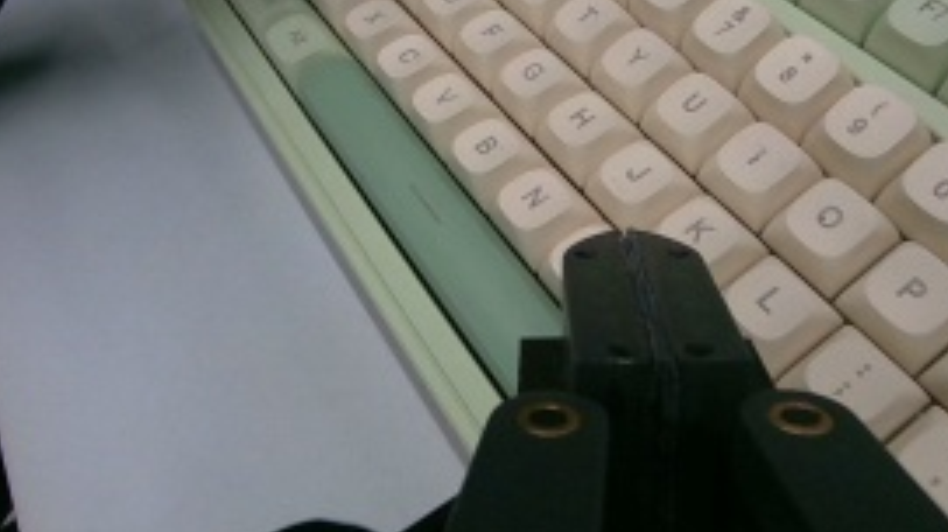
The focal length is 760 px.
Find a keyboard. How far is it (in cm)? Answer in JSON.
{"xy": [603, 40], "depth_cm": 17.3}
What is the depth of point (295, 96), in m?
0.196
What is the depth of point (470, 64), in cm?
18.3
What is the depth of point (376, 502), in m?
0.159
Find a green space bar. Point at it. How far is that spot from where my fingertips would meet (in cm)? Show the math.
Where the fingertips would meet: pixel (618, 288), depth ≈ 11.2 cm
Green space bar: pixel (484, 288), depth ≈ 14.9 cm
Ahead = object depth - fingertip depth = 14.9 - 11.2 = 3.7 cm
Right of the fingertips ≈ -2.3 cm
Down from the fingertips ≈ 0.2 cm
Total distance = √(ahead² + right² + down²) = √(3.7² + (-2.3)² + 0.2²) = 4.4 cm
